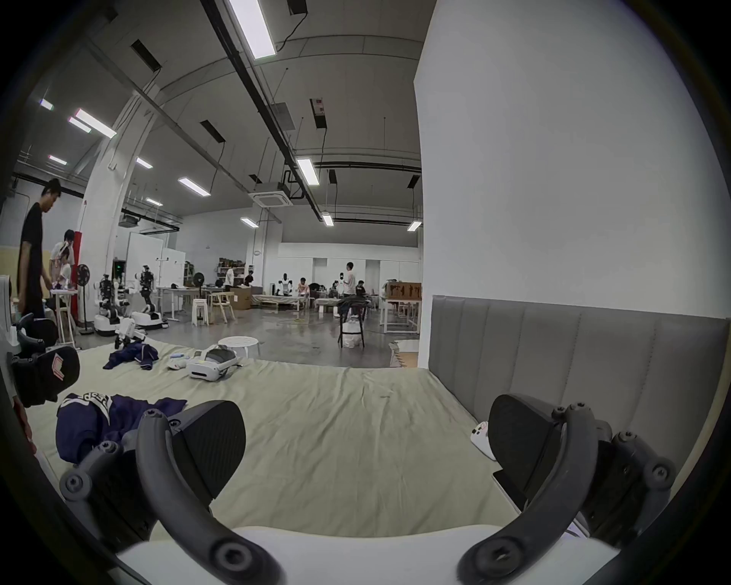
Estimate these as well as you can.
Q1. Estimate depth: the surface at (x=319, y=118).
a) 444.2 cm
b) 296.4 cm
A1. a

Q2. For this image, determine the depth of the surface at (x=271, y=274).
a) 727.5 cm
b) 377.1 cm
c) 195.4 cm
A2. a

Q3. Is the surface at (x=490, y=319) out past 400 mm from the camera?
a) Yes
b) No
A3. a

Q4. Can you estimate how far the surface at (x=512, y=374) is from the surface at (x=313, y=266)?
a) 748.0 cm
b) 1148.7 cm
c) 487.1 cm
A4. a

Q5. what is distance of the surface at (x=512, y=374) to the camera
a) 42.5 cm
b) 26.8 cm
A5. a

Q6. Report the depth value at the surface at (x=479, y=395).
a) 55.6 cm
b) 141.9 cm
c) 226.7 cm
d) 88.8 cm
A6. a

